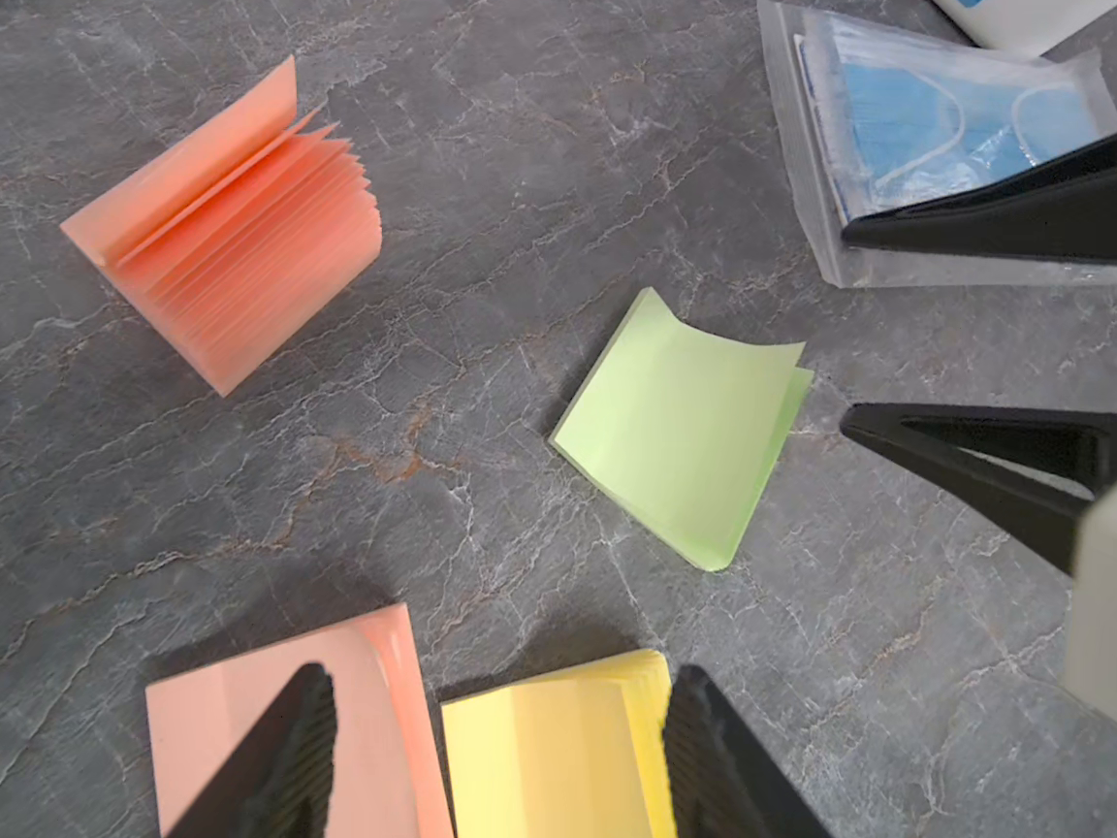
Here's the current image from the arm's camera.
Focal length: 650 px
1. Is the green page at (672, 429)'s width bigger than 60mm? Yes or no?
yes
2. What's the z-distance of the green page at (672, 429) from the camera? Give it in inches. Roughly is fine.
10in
